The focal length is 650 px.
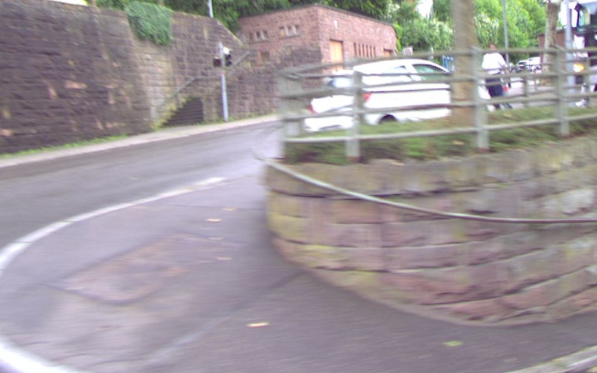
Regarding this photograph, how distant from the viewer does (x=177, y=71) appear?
29.8 metres

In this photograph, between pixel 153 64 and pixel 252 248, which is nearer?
pixel 252 248

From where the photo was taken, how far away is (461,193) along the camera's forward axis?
18.2 ft

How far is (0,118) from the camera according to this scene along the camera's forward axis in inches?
771

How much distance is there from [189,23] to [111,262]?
26008 mm

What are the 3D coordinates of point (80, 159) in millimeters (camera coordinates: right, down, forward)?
(-5410, -646, 16229)

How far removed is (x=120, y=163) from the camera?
44.4 feet

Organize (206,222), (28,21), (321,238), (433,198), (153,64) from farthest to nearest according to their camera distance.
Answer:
1. (153,64)
2. (28,21)
3. (206,222)
4. (321,238)
5. (433,198)

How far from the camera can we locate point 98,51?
2359cm

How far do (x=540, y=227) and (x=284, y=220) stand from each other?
7.99ft

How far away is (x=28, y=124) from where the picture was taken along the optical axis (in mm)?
20369

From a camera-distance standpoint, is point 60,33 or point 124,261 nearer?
point 124,261

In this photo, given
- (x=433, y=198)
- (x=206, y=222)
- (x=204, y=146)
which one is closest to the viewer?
(x=433, y=198)

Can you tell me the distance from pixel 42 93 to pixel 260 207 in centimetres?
1595

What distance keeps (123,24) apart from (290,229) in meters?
20.8

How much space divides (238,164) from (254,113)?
718 inches

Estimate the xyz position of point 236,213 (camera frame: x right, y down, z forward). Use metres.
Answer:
(-0.70, 0.29, 7.34)

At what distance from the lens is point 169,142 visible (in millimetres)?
18643

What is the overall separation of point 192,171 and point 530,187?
679 cm

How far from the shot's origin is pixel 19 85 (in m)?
20.4

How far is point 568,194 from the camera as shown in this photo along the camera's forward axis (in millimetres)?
6130

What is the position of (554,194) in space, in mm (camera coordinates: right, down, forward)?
(2414, 67, 6019)

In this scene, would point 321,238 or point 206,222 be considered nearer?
point 321,238
